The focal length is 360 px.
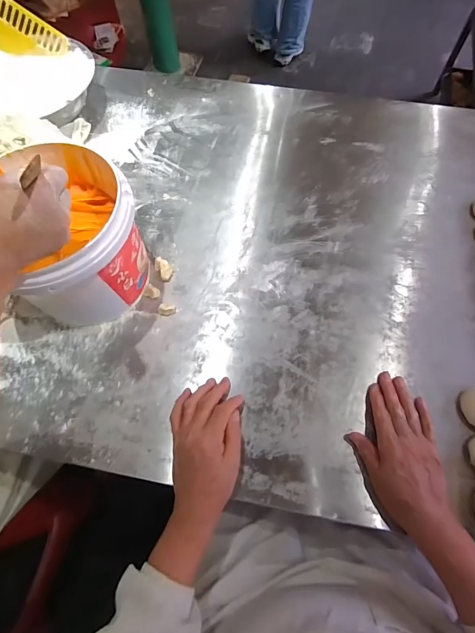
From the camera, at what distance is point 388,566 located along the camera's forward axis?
0.505 metres

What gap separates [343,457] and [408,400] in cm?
11.6

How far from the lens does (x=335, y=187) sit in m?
0.669

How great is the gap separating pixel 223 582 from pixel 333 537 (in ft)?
0.563

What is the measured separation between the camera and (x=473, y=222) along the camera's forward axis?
2.017 ft

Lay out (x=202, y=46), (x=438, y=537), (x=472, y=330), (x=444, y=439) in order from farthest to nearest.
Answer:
(x=202, y=46), (x=472, y=330), (x=444, y=439), (x=438, y=537)

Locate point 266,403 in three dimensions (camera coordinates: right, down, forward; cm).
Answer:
(4.1, 11.8, 51.4)

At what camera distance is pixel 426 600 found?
18.06 inches

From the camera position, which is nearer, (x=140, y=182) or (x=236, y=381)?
(x=236, y=381)

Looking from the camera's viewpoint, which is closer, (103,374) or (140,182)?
(103,374)

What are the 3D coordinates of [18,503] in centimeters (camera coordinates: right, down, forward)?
(-40.5, 33.9, 71.9)

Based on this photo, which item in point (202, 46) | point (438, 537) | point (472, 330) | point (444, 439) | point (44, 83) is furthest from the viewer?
point (202, 46)

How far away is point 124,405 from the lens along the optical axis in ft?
1.698

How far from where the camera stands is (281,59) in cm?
197.4

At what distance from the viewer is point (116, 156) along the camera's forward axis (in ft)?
2.242

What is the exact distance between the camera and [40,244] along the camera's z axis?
34.2 centimetres

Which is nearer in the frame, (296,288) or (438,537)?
(438,537)

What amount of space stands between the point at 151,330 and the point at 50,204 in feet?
0.868

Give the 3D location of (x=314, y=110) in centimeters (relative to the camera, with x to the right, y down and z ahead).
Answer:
(16.7, -44.5, 71.6)

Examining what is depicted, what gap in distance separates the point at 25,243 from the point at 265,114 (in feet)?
1.919

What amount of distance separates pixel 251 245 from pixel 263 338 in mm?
169

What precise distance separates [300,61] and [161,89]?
67.54 inches

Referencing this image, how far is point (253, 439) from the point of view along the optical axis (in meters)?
0.496
